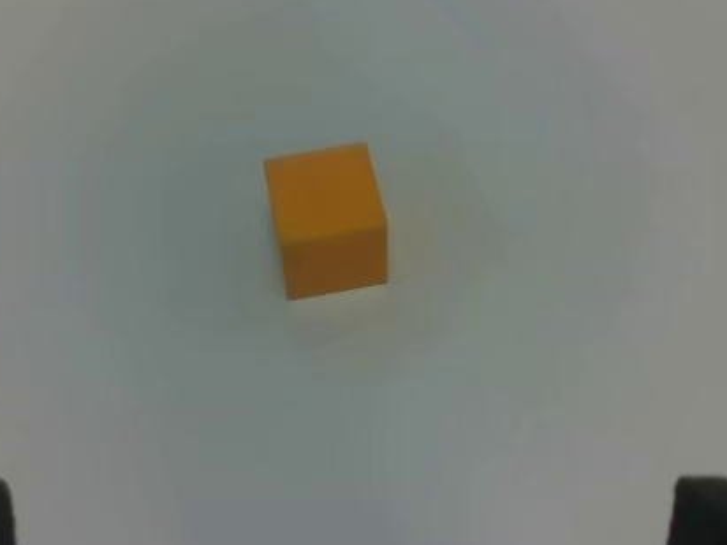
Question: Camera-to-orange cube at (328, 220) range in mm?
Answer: 370 millimeters

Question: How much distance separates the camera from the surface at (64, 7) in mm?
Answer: 490 millimeters

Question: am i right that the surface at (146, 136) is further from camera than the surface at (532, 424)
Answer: yes

